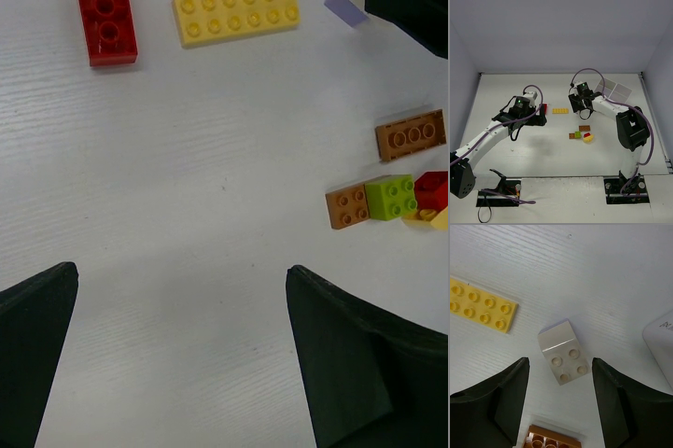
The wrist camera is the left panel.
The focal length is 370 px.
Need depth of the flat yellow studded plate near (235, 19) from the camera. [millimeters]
268 mm.

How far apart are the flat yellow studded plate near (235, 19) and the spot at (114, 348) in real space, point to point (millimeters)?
261 mm.

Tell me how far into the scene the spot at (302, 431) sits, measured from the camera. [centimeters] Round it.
34 cm.

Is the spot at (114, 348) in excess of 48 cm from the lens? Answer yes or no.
No.

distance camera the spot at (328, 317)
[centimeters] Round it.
10 cm.

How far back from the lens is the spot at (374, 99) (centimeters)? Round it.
33 cm.

